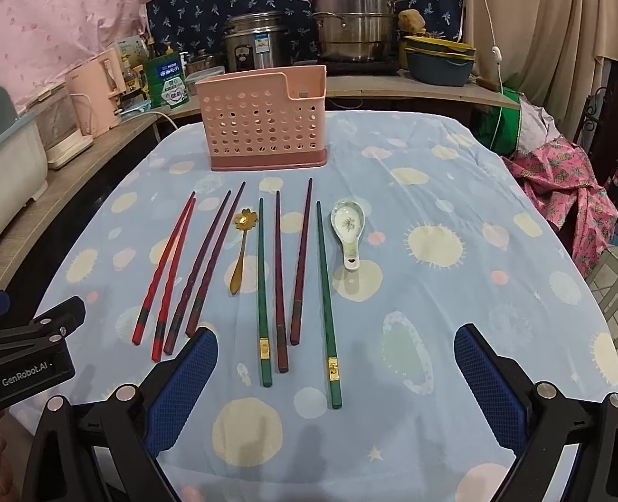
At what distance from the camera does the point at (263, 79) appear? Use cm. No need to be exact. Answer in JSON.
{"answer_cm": 34}
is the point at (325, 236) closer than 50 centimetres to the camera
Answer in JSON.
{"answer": true}
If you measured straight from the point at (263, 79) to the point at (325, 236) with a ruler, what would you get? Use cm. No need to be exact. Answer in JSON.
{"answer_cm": 23}
